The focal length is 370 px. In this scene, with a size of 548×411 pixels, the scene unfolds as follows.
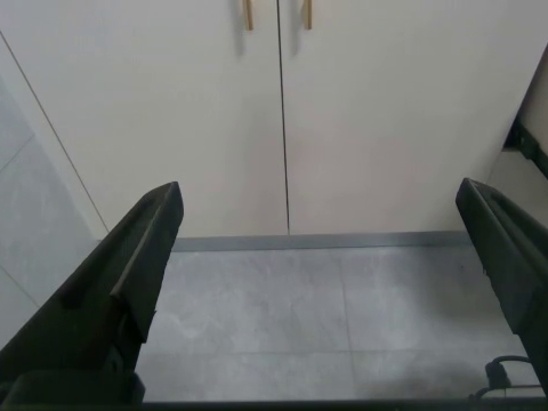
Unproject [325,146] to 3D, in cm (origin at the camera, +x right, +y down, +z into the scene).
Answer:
(10.0, -11.2, 70.5)

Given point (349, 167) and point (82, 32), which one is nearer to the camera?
point (82, 32)

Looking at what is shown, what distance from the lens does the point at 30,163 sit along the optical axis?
0.677 metres

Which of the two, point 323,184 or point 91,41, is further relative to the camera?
point 323,184

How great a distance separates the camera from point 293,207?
81.9 centimetres

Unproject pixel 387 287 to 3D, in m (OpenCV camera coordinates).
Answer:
(0.278, 0.198, 0.890)

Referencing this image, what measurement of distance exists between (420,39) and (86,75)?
53.1cm

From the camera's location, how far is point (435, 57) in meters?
0.577

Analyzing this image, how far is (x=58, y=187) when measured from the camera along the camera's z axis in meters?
0.754

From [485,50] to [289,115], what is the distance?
13.05 inches

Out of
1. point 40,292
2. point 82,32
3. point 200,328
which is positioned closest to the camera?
point 82,32

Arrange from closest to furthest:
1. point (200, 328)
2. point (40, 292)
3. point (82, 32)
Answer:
point (82, 32) → point (40, 292) → point (200, 328)

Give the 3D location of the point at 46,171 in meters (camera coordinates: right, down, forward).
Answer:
(-0.426, -0.063, 0.721)

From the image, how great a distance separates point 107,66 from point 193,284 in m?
0.539

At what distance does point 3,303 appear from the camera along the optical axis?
0.607 m

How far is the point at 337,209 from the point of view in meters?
0.823

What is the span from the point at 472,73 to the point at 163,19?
49.1cm

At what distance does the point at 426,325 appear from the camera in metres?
0.809

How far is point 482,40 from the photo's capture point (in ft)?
1.826

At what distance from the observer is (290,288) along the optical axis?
91.3cm

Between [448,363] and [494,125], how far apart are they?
0.490m

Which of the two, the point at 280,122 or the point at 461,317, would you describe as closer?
the point at 280,122

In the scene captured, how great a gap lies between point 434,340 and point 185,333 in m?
0.550
